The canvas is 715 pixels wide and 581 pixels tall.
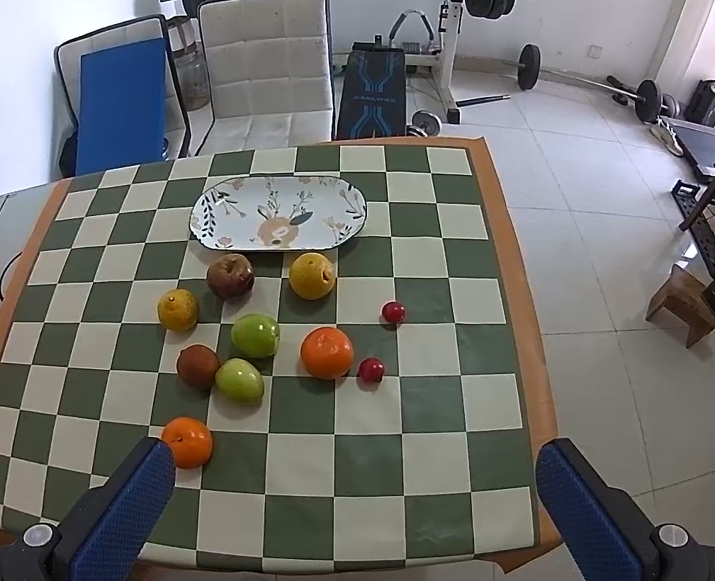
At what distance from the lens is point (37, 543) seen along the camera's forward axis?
60 mm

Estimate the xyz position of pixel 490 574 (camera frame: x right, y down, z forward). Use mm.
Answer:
(369, 771, 972)

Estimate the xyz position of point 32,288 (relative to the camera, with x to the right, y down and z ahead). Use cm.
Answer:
(-57.3, -1.4, 61.9)

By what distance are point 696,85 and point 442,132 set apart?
2146mm

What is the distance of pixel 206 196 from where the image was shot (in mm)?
689

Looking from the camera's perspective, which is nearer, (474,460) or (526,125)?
(474,460)

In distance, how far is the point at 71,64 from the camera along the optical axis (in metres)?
1.077

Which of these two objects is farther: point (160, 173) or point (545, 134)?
point (545, 134)

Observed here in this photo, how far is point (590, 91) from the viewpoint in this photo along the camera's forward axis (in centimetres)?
242.2

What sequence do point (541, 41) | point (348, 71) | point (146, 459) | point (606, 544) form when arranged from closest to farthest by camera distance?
point (606, 544) → point (146, 459) → point (348, 71) → point (541, 41)

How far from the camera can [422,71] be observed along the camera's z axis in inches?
92.35

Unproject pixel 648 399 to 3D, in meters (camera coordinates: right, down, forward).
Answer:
(1.038, 0.370, 1.270)

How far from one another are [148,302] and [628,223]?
1.963 metres

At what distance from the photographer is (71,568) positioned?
5.9cm

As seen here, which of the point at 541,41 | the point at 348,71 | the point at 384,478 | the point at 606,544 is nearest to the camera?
the point at 606,544

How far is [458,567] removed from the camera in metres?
0.989

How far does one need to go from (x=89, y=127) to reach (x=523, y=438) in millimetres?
1393

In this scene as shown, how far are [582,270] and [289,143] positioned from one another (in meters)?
1.192

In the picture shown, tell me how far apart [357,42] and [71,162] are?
1.695 meters

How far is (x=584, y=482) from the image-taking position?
8.6cm

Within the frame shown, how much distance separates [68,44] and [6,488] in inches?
52.08

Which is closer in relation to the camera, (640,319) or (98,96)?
(98,96)

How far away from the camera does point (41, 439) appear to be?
478mm
